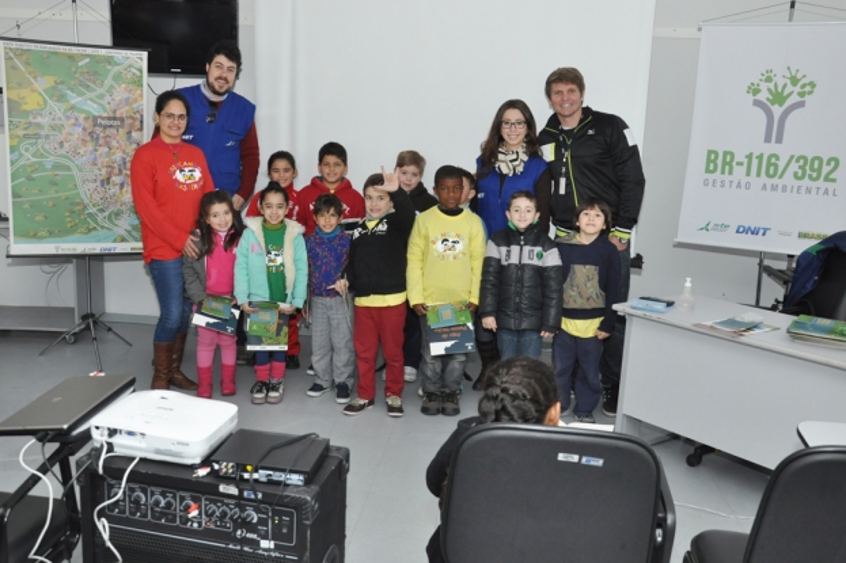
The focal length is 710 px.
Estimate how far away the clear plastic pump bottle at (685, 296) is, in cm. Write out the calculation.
Opposite edges: (686, 277), (686, 310)
Physical span: about 15.0 cm
Apparent span = 310 - 277 = 33 px
Distance = focal length * physical span / apparent span = 710 * 15.0 / 33 = 322.7 cm
